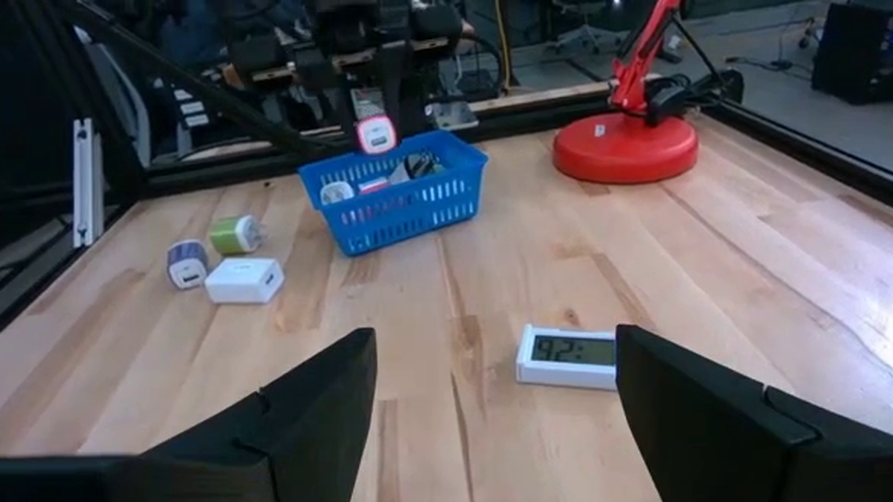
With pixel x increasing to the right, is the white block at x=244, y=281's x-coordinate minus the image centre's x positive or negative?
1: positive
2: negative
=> 2
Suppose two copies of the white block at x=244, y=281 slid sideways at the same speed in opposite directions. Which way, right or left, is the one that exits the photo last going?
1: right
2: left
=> 1
